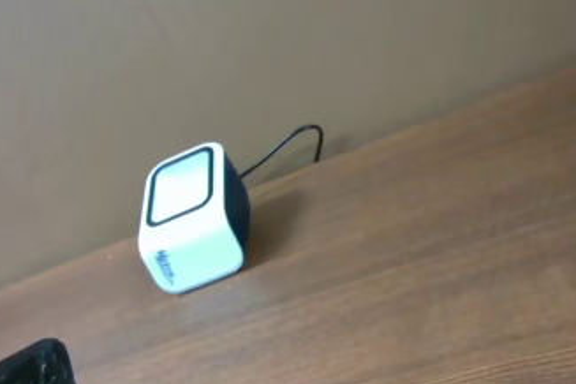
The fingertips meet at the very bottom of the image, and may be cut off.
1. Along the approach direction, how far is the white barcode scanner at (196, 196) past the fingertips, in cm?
38.8 centimetres
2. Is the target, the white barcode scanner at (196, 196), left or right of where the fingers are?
Left
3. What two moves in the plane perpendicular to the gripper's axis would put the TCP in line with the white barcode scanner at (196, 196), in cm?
Left: 14.2 centimetres, down: 17.7 centimetres
